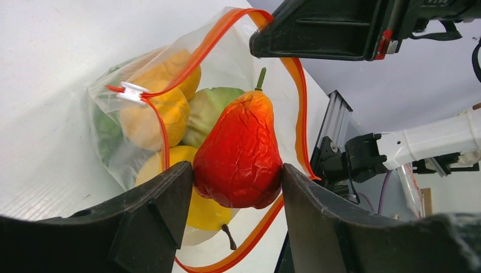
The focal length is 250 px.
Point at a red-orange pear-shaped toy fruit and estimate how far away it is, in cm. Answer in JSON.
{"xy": [237, 161], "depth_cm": 13.5}
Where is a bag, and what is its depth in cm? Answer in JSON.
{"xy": [131, 159], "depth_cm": 21.1}
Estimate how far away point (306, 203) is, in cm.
8.7
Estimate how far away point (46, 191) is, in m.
0.27
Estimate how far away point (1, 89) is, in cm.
27.3
